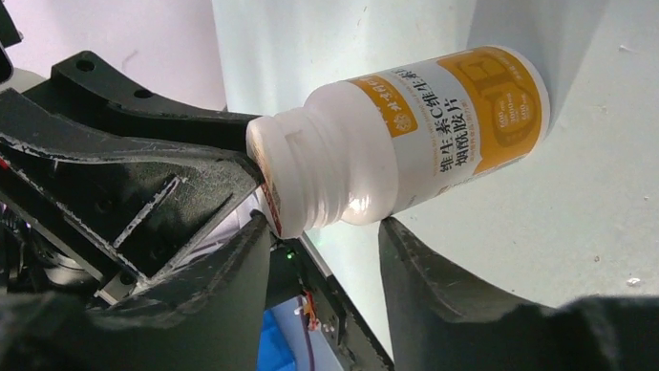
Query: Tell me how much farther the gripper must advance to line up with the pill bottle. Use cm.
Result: 0.7
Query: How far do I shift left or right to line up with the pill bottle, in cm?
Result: right: 2.2
